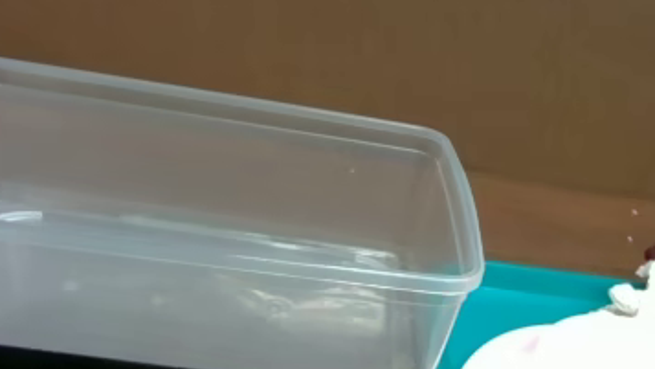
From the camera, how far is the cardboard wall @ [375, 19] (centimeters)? 56.5
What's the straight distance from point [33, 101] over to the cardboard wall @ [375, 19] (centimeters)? 29.3
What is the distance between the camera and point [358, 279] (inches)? 9.5
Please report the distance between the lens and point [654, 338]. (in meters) 0.309
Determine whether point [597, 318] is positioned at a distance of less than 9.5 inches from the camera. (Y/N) N
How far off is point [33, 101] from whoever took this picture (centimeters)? 41.2
